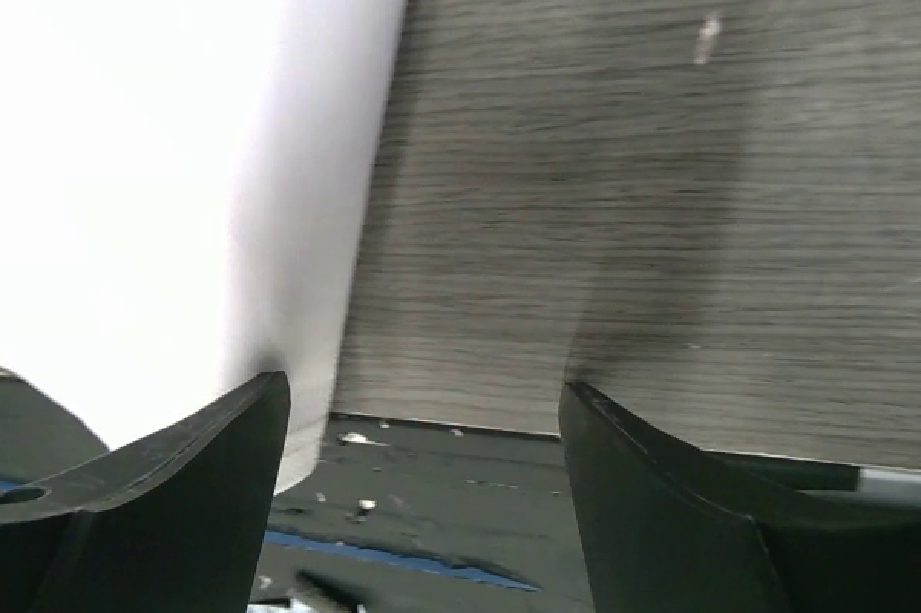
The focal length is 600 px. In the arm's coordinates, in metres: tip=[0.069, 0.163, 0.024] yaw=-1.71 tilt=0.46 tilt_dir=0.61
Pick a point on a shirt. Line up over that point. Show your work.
Shirt: pixel (124, 186)
Where the gripper would land: (438, 365)
Gap right in the image ≈ -0.081 m
Gap up in the image ≈ 0.044 m
Image right, in the arm's axes = (cos(yaw), sin(yaw)) = (cos(-1.71), sin(-1.71)) = (-0.139, -0.990)
Image up, in the arm's axes = (-sin(yaw), cos(yaw)) = (0.990, -0.139)
Move = gap right × image right + gap up × image up = -0.081 × (-0.139, -0.990) + 0.044 × (0.990, -0.139) = (0.055, 0.074) m
New position = tip + move = (0.069, 0.163) + (0.055, 0.074) = (0.124, 0.237) m
Distance to move = √(0.055² + 0.074²) = 0.092 m
Lined up already (within 0.02 m)? 0.092 ≥ 0.02, so no
